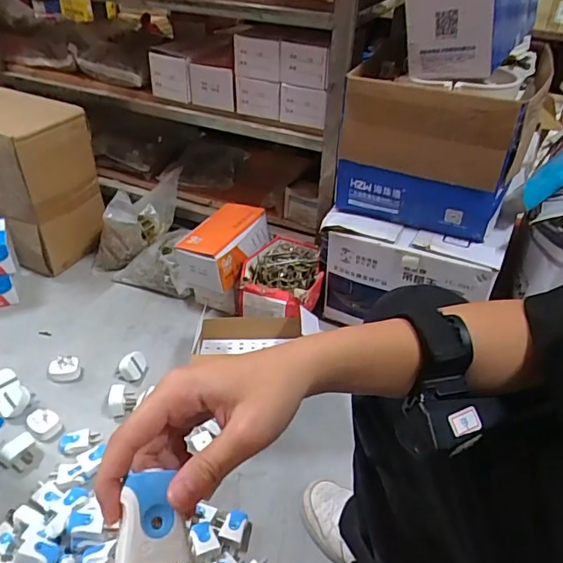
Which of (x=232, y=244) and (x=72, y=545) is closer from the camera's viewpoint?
(x=72, y=545)

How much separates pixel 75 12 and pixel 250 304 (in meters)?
1.681

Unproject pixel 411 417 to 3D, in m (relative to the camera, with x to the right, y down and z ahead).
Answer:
(0.082, 0.086, 0.310)

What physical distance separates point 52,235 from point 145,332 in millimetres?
337

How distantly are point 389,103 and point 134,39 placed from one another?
60.3 cm

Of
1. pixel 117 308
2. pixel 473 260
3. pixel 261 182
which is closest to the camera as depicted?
pixel 473 260

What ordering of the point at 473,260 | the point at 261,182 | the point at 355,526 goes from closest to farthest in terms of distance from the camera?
the point at 355,526 < the point at 473,260 < the point at 261,182

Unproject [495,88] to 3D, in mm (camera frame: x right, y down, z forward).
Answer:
(296, -267, 682)

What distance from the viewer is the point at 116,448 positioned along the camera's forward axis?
0.768ft

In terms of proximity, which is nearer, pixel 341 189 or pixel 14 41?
pixel 341 189

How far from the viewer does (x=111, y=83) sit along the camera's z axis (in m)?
1.043

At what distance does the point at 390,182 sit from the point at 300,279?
256 millimetres

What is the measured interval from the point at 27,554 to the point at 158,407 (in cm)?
48.4

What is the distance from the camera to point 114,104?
3.510ft

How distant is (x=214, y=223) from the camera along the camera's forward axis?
0.989m

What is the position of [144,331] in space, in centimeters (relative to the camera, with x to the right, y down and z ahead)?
(-27.1, 9.8, 97.3)

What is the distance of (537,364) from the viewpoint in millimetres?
316

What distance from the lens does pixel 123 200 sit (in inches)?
41.12

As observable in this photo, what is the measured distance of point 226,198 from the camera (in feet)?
3.878

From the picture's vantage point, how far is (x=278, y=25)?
79.7 centimetres

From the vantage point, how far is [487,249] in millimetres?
799

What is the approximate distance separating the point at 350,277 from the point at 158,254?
0.427 metres

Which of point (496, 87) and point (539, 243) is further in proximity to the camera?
point (539, 243)
